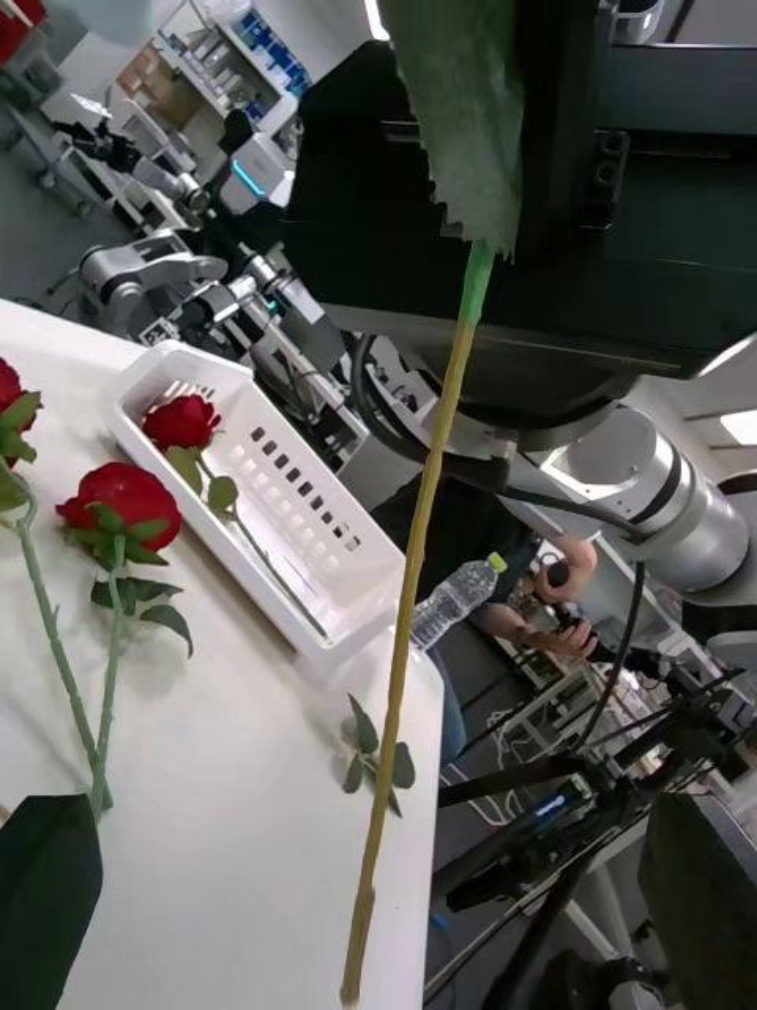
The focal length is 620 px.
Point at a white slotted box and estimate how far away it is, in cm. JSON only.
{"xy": [327, 548], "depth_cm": 85.2}
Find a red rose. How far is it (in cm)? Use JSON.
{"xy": [130, 493], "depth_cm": 47.0}
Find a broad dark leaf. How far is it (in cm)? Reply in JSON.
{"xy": [366, 734], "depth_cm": 61.3}
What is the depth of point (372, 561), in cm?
84.0
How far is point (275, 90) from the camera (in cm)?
545.0
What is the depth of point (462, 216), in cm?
12.5
